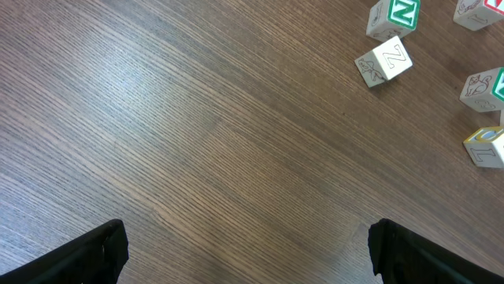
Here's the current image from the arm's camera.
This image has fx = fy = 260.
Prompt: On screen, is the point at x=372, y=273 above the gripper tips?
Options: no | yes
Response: no

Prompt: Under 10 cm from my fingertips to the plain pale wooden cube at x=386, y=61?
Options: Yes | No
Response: No

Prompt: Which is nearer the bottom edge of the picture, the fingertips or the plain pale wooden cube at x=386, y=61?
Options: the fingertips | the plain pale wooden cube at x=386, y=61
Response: the fingertips

